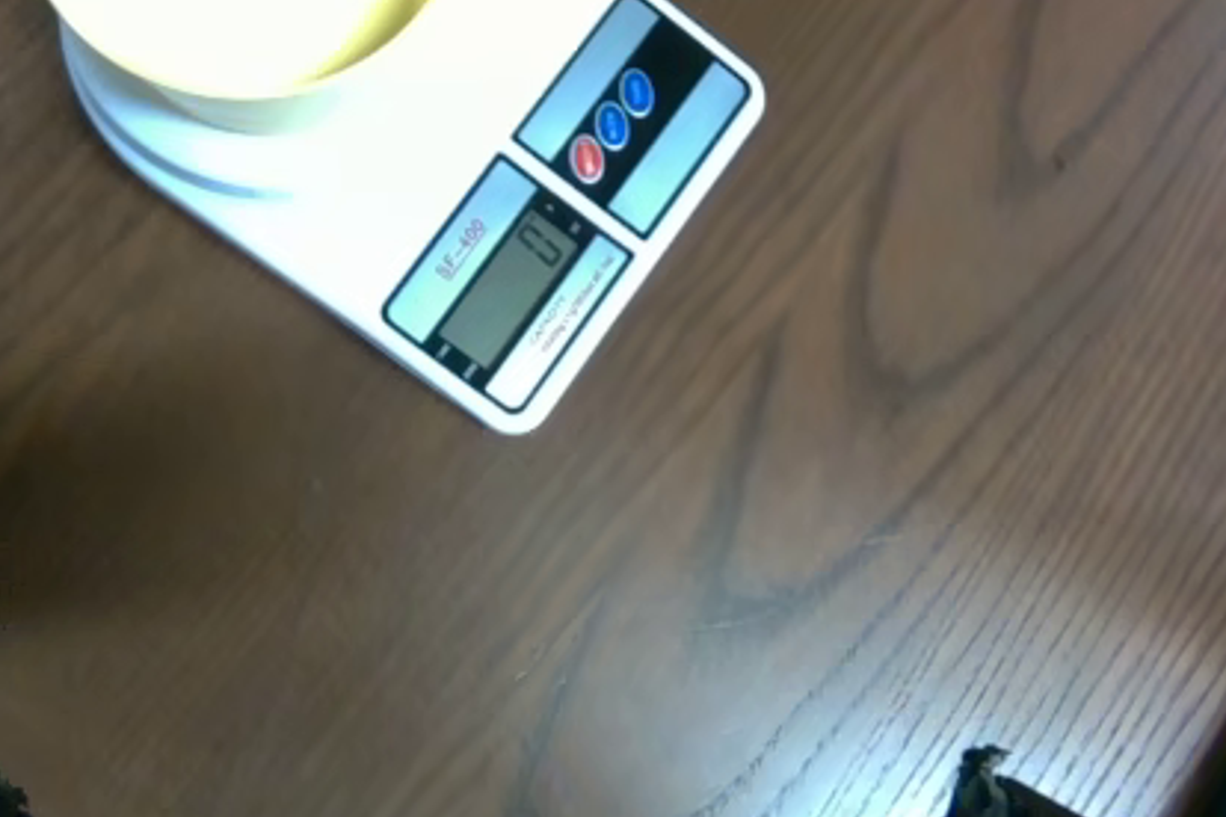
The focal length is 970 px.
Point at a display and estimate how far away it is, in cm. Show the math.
Position in the image: (531, 261)
Edges: (462, 350), (555, 227)
Apparent size = sqrt((555 - 462)**2 + (350 - 227)**2) = 154 px
True size ~ 5.1 cm
Distance from the camera = focal length * true size / apparent size = 970 * 5.1 / 154 = 32.1 cm
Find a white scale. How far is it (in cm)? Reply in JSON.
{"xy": [472, 205], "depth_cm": 30.9}
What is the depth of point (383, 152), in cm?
30.5
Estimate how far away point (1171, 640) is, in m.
0.319
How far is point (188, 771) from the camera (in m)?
0.305
